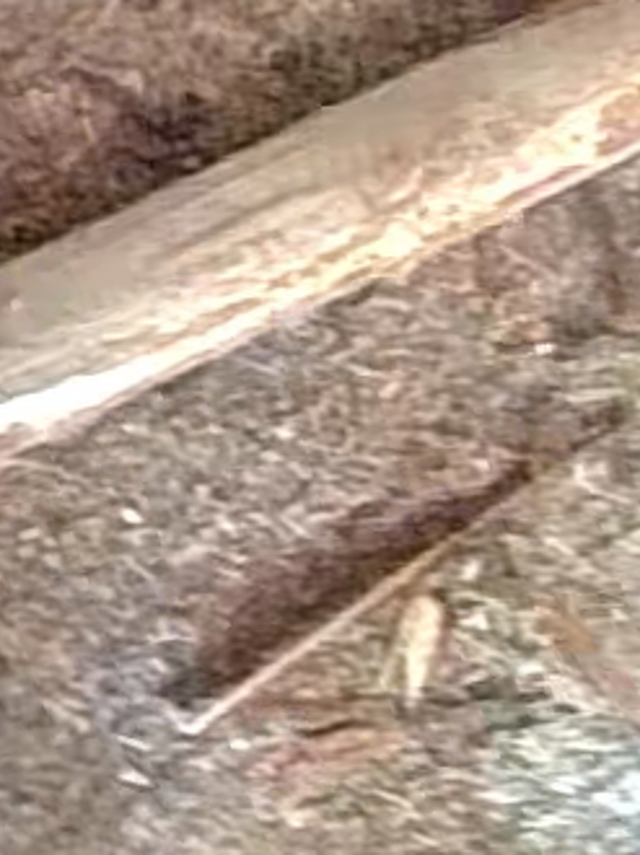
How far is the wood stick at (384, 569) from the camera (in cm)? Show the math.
Opposite edges: (178, 727), (623, 414)
Actual size ≈ 18.3 cm
Size in the image = sqrt((623 - 178)^2 + (727 - 414)^2) = 544 px
Focal length ≈ 1600 px
Distance from the camera = focal length * actual size / size in the image = 1600 * 18.3 / 544 = 53.8 cm
